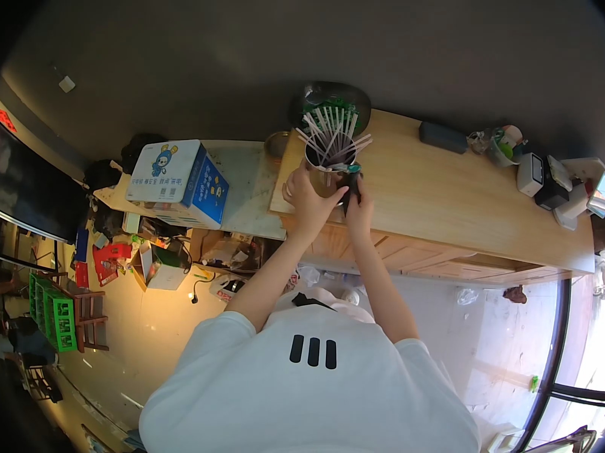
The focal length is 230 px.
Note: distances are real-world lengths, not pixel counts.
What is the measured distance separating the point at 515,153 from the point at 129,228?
2.173m

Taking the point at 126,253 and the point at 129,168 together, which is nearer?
the point at 129,168

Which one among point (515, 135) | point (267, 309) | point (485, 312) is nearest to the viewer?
point (267, 309)

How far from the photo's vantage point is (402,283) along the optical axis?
61.44 inches

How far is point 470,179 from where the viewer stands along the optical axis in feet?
1.796

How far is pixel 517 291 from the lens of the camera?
4.546 ft

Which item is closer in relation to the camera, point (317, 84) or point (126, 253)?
point (317, 84)

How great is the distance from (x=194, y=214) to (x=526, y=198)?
1162 mm

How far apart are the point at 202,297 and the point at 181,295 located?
0.220 metres

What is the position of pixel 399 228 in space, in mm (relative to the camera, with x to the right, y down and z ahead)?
(242, 6, 546)

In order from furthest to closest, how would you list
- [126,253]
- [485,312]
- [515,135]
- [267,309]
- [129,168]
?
[126,253] → [485,312] → [129,168] → [515,135] → [267,309]

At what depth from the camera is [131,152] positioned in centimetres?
93.1

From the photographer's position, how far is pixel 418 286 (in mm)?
1511

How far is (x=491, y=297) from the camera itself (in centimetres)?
141.0

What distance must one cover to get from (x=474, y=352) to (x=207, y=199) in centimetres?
211.8

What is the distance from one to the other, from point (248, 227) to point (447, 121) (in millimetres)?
763

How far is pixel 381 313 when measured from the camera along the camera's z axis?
411 mm

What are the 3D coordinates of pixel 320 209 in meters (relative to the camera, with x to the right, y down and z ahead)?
(0.034, -0.033, 0.445)

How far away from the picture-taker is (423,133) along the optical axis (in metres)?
0.586

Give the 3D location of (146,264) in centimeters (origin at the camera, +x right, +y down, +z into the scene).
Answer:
(-103.7, 24.7, 126.8)

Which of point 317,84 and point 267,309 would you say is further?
point 317,84

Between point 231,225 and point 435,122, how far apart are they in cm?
78.3

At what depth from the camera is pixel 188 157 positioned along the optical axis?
1.990 ft
